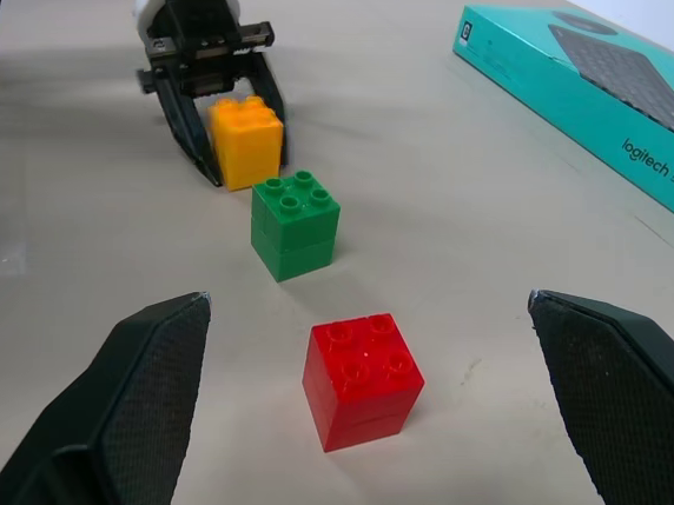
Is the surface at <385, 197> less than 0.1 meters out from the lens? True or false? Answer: false
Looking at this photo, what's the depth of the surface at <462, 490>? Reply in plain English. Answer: That's 0.160 meters.
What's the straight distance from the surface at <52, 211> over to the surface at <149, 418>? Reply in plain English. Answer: 0.206 meters or so.
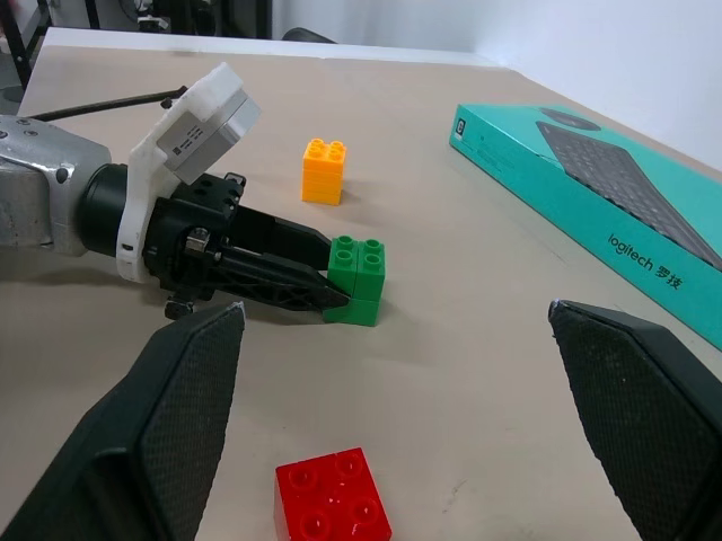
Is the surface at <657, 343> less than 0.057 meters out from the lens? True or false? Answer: false
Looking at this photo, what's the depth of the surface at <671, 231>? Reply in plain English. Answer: That's 0.298 meters.
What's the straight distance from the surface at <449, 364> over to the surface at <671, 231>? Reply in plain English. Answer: 0.191 meters or so.
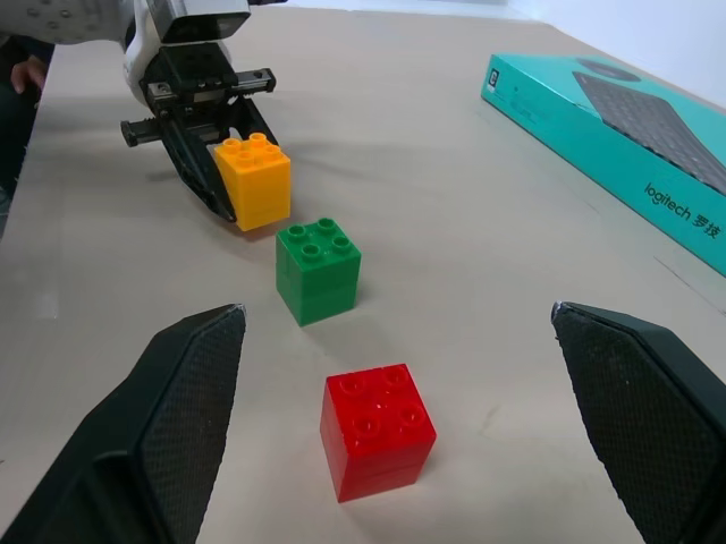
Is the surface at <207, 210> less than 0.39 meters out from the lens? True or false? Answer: true
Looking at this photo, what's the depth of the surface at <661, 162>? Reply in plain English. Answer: That's 0.310 meters.
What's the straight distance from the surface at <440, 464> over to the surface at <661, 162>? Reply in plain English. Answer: 0.272 meters or so.
